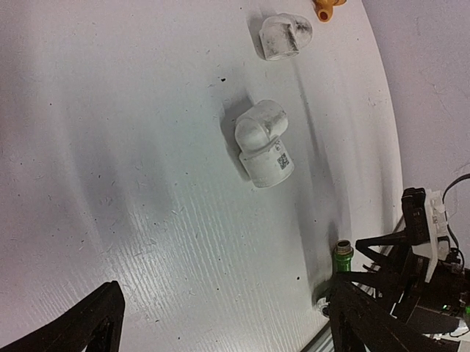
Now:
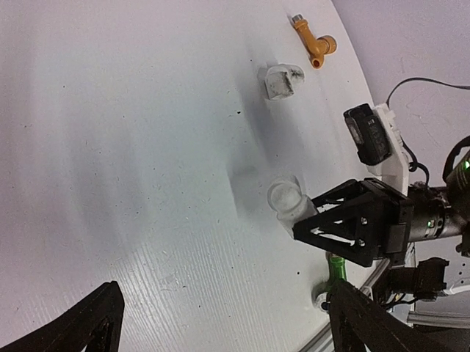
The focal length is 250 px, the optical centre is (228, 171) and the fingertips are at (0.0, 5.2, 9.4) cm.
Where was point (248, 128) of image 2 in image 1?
[237, 101]
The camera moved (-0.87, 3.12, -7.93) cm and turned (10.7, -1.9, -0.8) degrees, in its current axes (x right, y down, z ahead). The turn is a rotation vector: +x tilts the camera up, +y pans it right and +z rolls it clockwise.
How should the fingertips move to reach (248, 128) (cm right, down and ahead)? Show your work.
Same point in image 1: (237, 101)
Lens distortion: small
Without the rotation = (237, 101) rotated by (-10.7, 1.9, 0.8) degrees = (246, 149)
Parallax in y = 149 − 128 = 21 px
Pixels from centre = 149 − 171 = -22 px
Depth = (focal length × move down − pixels from centre × move ahead) / parallax = (250 × 3.12 − (-22) × (-7.93)) / 21 = (780 − 174.46) / 21 = 605.54 / 21 = 28.8 cm
Right of the camera = (x − centre x) × depth / focal length = (248 − 228) × 28.8 / 250 = 2.3 cm
Down from the camera = (y − centre y) × depth / focal length = (128 − 171) × 28.8 / 250 = -5.0 cm
Offset = (right, down, depth) − fingertips = (2.3, -5.0, 28.8) − (0.0, 5.2, 9.4) = (2.3, -10.2, 19.4) cm
Between the fingers? no
